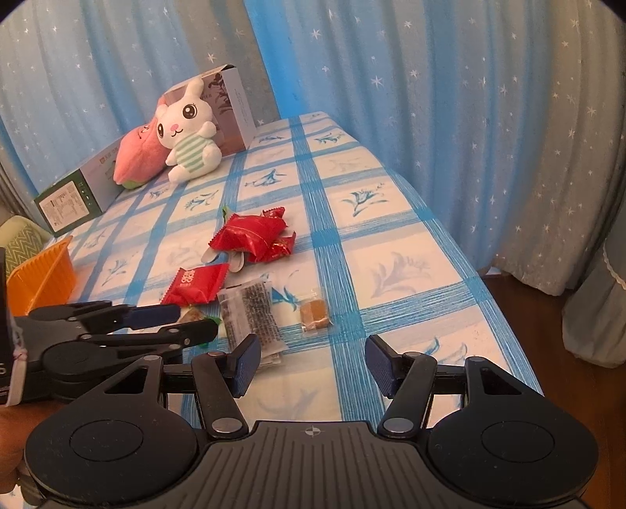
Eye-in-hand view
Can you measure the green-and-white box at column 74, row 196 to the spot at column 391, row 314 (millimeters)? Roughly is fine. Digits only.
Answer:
699
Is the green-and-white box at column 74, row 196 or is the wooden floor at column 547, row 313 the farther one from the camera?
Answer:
wooden floor
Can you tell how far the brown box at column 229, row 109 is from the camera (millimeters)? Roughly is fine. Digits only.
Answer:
501
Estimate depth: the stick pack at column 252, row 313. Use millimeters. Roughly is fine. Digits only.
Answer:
224
